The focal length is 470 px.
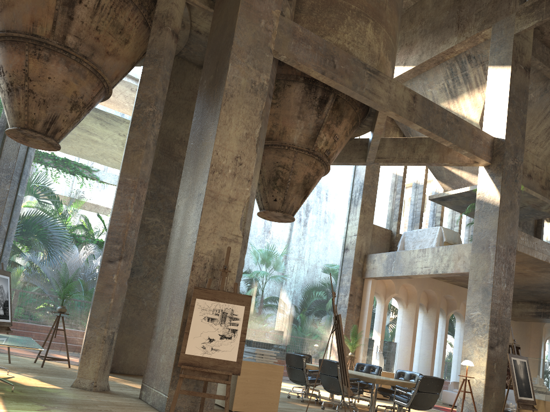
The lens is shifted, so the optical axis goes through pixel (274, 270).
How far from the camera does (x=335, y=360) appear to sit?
1370 centimetres

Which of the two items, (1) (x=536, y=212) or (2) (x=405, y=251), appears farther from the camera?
(1) (x=536, y=212)

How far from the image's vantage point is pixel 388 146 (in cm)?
1146

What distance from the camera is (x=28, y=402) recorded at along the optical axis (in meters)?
5.06

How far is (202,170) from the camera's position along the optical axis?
6.24 metres

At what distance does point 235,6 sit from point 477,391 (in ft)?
27.6

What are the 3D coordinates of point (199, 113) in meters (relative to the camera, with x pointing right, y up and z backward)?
(-1.10, 2.28, -6.88)

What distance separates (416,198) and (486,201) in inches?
208

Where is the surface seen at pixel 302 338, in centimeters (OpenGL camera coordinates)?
(290, -734, -5051)

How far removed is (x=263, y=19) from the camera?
6562 millimetres

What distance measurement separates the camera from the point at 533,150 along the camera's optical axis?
46.8 ft

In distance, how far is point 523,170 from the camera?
14.0m

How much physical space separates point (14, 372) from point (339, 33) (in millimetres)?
7889

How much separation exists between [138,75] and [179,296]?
1617 inches

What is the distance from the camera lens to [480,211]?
10.6 meters

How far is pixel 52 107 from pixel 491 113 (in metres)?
9.24

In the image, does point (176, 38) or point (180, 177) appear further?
point (180, 177)

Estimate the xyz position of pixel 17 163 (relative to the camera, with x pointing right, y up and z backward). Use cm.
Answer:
(-534, 221, -978)

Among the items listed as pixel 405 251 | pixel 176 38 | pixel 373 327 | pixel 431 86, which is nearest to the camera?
pixel 176 38

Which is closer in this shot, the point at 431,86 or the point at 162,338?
the point at 162,338

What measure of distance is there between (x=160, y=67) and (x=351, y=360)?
9.54 meters

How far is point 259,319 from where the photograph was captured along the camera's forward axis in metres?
49.2

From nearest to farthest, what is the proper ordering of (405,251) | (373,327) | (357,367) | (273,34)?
(273,34)
(357,367)
(405,251)
(373,327)
